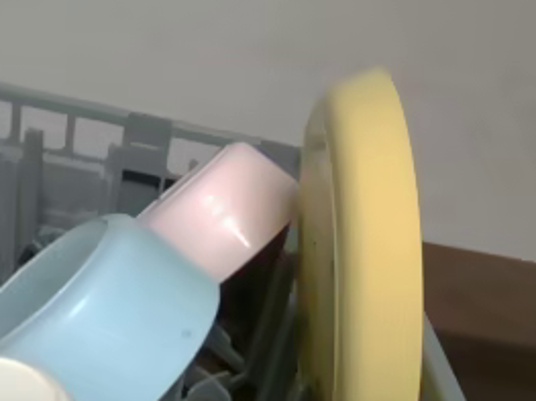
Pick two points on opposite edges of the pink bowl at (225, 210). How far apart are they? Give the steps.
Real size ≈ 5.5 cm
Opposite edges: (190, 174), (264, 247)
Size in pixels = √((264 - 190)² + (247 - 174)²) = 104 px
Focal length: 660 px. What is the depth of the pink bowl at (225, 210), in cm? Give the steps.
Depth = focal length × real size / size in pixels = 660 × 5.5 / 104 = 34.9 cm
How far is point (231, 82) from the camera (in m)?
0.57
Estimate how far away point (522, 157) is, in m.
0.60
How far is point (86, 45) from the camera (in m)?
0.55
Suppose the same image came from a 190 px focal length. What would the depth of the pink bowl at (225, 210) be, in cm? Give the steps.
Depth = focal length × real size / size in pixels = 190 × 5.5 / 104 = 10.0 cm
